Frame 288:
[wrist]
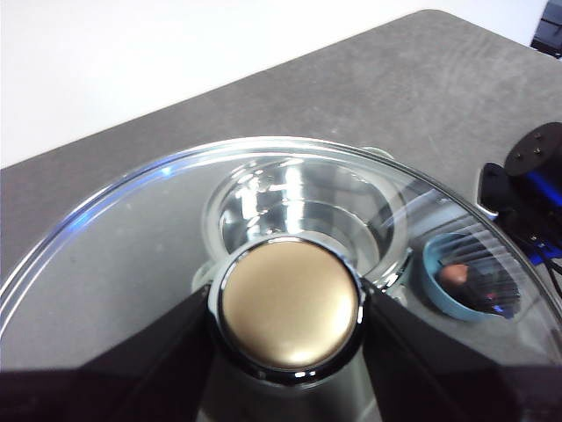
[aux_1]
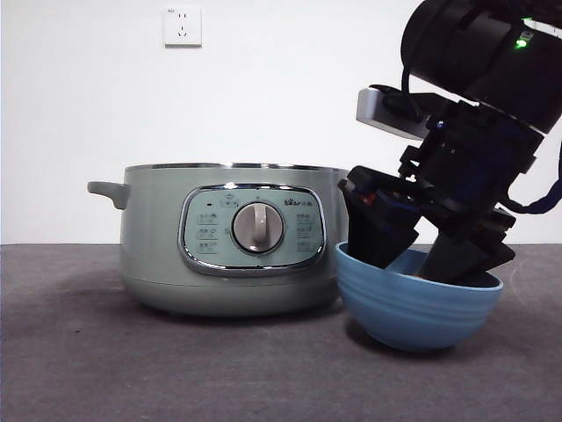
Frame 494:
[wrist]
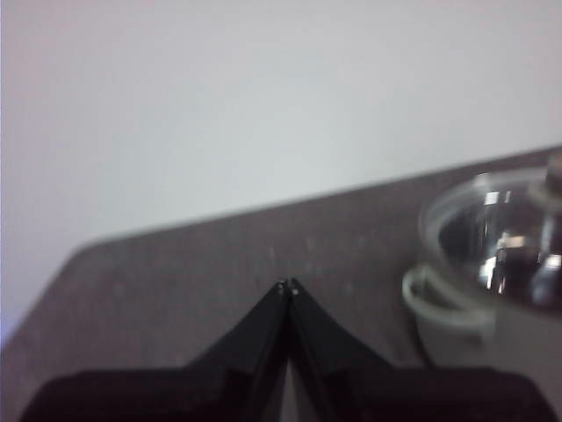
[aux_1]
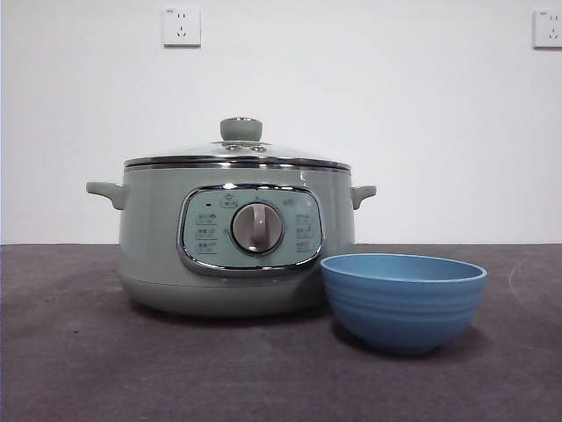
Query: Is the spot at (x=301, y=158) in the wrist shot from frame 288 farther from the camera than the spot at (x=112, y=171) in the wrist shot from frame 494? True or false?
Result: false
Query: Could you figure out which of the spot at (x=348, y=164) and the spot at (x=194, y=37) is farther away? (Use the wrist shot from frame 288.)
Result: the spot at (x=194, y=37)
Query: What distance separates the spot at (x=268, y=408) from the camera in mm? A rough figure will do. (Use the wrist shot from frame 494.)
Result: ~94 mm
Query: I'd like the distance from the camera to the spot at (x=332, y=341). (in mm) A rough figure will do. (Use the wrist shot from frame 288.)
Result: ~95 mm
